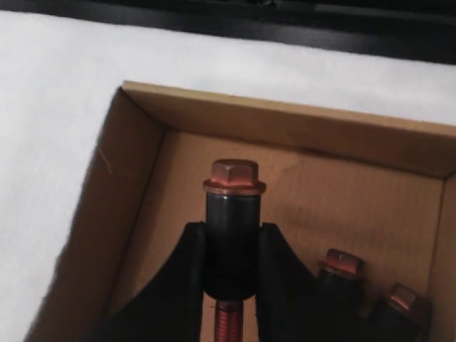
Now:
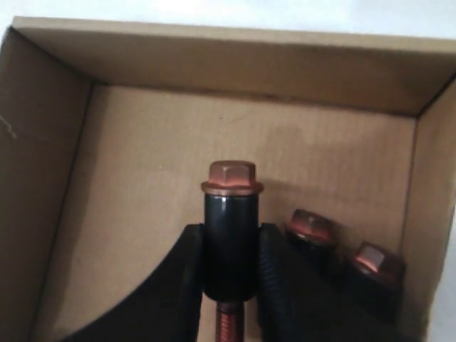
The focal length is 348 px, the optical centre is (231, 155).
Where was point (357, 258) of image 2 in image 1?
[391, 297]
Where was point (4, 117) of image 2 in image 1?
[105, 156]
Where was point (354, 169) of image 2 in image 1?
[387, 219]
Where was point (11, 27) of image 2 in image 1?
[121, 88]
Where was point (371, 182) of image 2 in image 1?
[402, 232]
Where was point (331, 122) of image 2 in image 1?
[368, 177]
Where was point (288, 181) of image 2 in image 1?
[329, 224]
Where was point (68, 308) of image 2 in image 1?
hidden
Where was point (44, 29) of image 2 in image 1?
[144, 90]
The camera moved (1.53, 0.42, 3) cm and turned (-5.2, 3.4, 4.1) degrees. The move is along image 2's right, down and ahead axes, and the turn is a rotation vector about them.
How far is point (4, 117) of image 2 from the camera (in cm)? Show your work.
In image 1: (105, 156)
Lens distortion: small
Corrected for the turn = (105, 156) rotated by (5.2, -3.4, -4.1) degrees = (80, 134)
Shift in x = 80 - 4 = 76 px
Pixels from centre = 80 - 231 = -151 px
Depth = (focal length · move right - pixels from centre · move ahead) / shift = (348 · 1.53 - (-151) · 3) / 76 = (532.44 - (-453)) / 76 = 985.44 / 76 = 13.0 cm
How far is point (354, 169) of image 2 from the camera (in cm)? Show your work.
In image 1: (387, 219)
Lens distortion: small
Corrected for the turn = (387, 219) rotated by (5.2, -3.4, -4.1) degrees = (364, 176)
Shift in x = 364 - 354 = 10 px
Pixels from centre = 364 - 231 = 133 px
Depth = (focal length · move right - pixels from centre · move ahead) / shift = (348 · 1.53 - 133 · 3) / 10 = (532.44 - 399) / 10 = 133.44 / 10 = 13.3 cm
